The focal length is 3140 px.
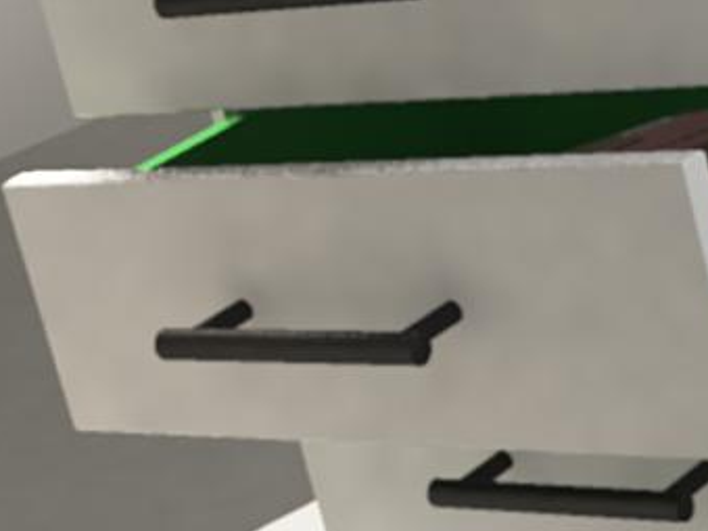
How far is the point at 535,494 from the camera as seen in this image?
1120 millimetres

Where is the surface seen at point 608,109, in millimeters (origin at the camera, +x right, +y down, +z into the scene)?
(102, -62, 1261)

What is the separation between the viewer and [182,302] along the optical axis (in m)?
1.08

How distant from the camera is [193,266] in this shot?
3.523 feet

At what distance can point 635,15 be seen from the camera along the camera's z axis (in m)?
0.97

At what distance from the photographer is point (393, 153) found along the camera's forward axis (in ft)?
4.15

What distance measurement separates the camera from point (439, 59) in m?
1.03

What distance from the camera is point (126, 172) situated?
108.9 centimetres

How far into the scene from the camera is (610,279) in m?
0.96

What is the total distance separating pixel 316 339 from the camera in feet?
3.28
